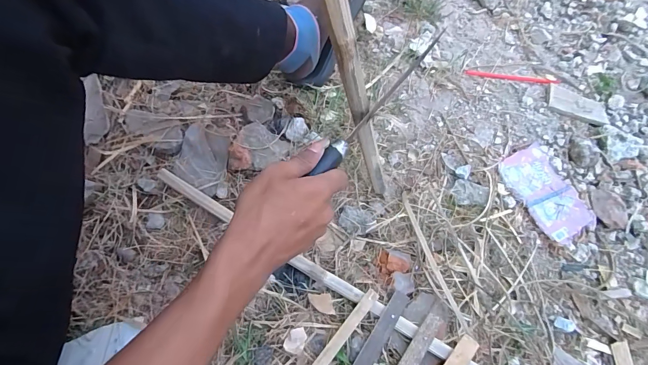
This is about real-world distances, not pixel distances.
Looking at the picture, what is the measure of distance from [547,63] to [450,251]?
47.4 cm

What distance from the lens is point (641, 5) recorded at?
74.3cm

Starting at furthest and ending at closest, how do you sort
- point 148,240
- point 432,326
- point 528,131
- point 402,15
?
point 402,15 → point 528,131 → point 148,240 → point 432,326

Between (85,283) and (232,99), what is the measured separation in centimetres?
34.9

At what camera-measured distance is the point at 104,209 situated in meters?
0.490

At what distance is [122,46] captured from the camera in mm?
308

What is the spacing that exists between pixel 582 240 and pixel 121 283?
27.02 inches

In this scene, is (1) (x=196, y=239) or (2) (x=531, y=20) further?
(2) (x=531, y=20)

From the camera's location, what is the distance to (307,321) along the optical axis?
44.6cm

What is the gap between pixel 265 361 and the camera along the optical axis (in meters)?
0.417

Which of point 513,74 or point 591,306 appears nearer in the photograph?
point 591,306

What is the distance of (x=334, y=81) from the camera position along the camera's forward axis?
2.012 feet

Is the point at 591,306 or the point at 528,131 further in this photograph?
the point at 528,131

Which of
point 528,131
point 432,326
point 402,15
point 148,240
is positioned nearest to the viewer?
point 432,326

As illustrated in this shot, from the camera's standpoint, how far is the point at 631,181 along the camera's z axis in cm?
58.8

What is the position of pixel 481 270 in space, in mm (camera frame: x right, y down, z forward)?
(228, 128, 500)

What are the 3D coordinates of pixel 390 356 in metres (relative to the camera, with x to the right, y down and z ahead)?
(0.083, 0.216, 0.427)

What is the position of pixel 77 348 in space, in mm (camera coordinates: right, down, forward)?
(-295, 198, 413)

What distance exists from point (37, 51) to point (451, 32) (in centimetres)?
68.5

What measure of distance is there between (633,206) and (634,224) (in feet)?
0.103

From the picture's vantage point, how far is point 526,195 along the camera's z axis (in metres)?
0.566

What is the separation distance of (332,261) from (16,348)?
34.4 cm

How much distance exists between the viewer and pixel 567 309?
500mm
